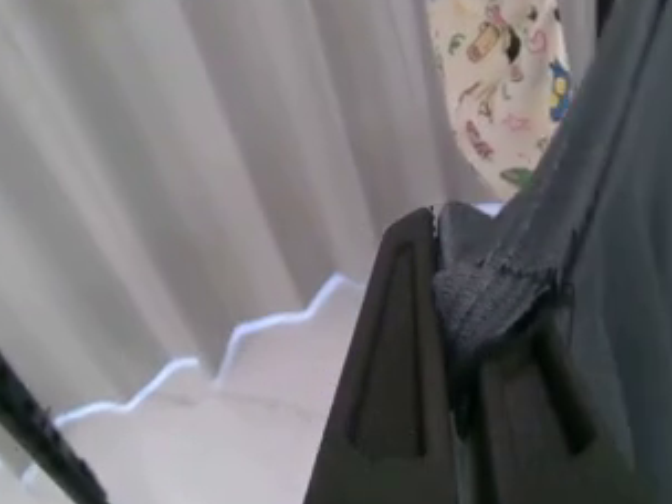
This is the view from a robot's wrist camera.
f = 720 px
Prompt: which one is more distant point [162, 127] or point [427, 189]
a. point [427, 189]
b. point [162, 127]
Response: a

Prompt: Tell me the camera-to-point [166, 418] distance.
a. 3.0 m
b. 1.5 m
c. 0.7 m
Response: b

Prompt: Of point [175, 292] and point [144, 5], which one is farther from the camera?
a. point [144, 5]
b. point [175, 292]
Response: b

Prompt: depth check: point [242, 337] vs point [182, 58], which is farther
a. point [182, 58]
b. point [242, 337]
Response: b

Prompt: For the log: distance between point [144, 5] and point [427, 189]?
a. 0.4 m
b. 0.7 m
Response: b

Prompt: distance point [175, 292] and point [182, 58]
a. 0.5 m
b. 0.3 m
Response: a

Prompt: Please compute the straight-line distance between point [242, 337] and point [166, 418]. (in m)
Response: 0.2 m.

